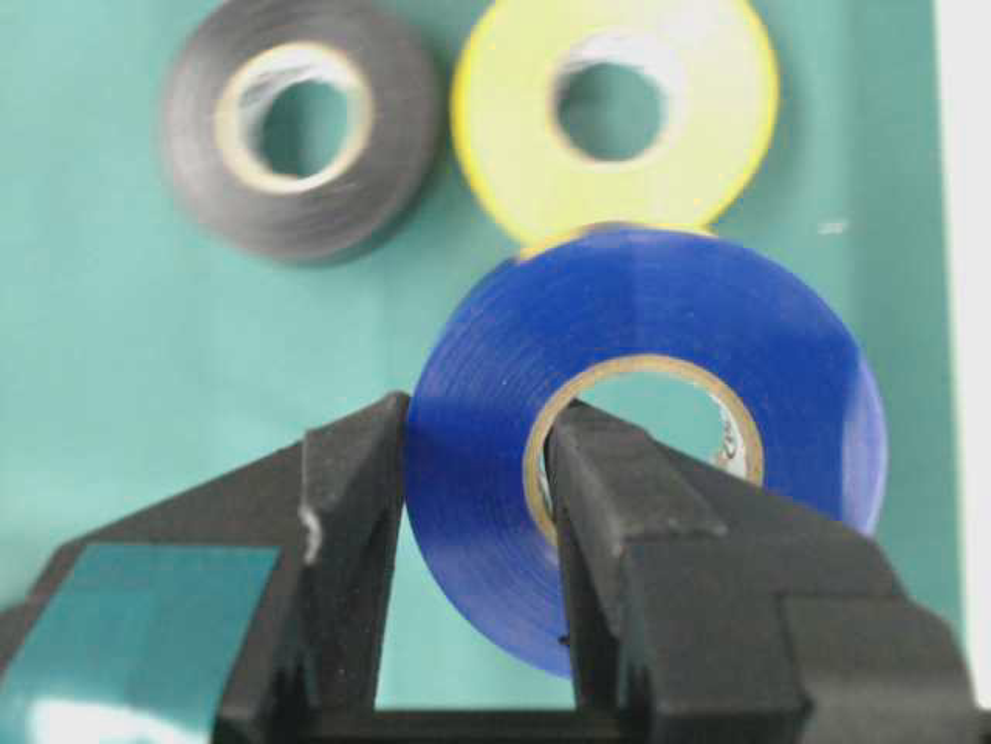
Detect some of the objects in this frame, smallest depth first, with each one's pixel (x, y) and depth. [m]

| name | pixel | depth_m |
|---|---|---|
| yellow tape roll | [714, 65] | 0.239 |
| black tape roll | [222, 84] | 0.251 |

